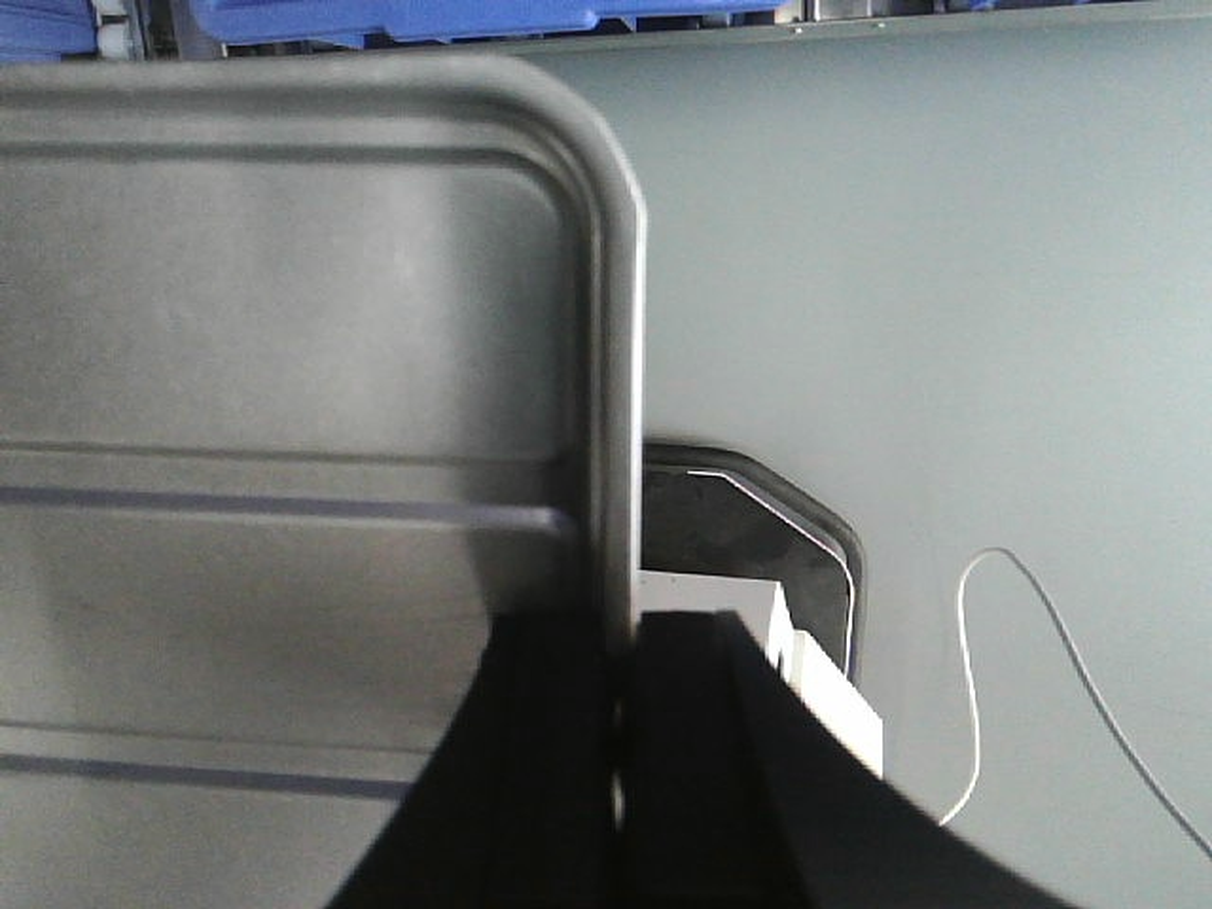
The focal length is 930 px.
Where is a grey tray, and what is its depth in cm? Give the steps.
Position in the image: (322, 302)
Edges: (321, 63), (321, 777)
Apparent size = 777 - 63 = 714 px
Physical size ~ 9.4 cm
Depth = focal length * physical size / apparent size = 930 * 9.4 / 714 = 12.2 cm
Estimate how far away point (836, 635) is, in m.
1.01
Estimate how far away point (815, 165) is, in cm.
94.7
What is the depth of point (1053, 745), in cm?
105.4
